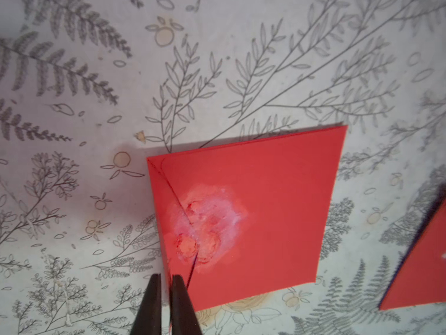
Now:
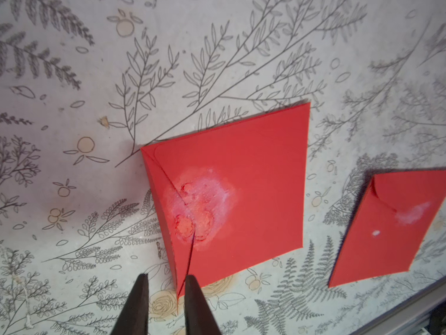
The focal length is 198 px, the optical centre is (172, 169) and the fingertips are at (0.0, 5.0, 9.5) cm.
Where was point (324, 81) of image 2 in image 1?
[396, 82]
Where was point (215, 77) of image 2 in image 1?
[261, 84]
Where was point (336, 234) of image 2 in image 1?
[394, 254]
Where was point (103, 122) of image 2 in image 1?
[139, 136]
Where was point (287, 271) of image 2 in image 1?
[330, 290]
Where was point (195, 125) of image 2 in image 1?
[236, 137]
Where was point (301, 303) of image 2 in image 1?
[345, 323]
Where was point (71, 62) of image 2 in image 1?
[108, 77]
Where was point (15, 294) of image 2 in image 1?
[56, 295]
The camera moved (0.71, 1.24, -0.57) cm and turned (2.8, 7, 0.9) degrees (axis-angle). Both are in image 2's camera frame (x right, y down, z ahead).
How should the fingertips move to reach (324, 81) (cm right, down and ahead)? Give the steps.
In image 1: (396, 82)
Lens distortion: small
Corrected for the turn = (396, 82) rotated by (-2.8, -7, -0.9) degrees = (343, 100)
Disparity in x = 343 - 324 = 19 px
Pixels from centre = 343 - 172 = 171 px
Depth = (focal length · move right - pixels from centre · move ahead) / disparity = (198 · 0.71 - 171 · (-0.57)) / 19 = (140.58 - (-97.47)) / 19 = 238.05 / 19 = 12.5 cm
Right of the camera ≈ 9.6 cm
Down from the camera ≈ -5.2 cm
Offset = (right, down, depth) - fingertips = (9.6, -5.2, 12.5) - (0.0, 5.0, 9.5) = (9.6, -10.2, 3.0) cm
Is that point where the fingertips would close? no
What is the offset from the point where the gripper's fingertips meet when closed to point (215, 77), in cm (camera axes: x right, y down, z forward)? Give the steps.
In image 1: (261, 84)
Lens distortion: small
Corrected for the turn = (261, 84) rotated by (-2.8, -7, -0.9) degrees = (231, 98)
Disparity in y = 98 - 77 = 21 px
Pixels from centre = 98 - 169 = -71 px
Depth = (focal length · move down - pixels from centre · move ahead) / disparity = (198 · 1.24 - (-71) · (-0.57)) / 21 = (245.52 - 40.47) / 21 = 205.05 / 21 = 9.8 cm
Right of the camera ≈ 2.1 cm
Down from the camera ≈ -4.2 cm
Offset = (right, down, depth) - fingertips = (2.1, -4.2, 9.8) - (0.0, 5.0, 9.5) = (2.1, -9.2, 0.3) cm
Is that point where the fingertips would close? no
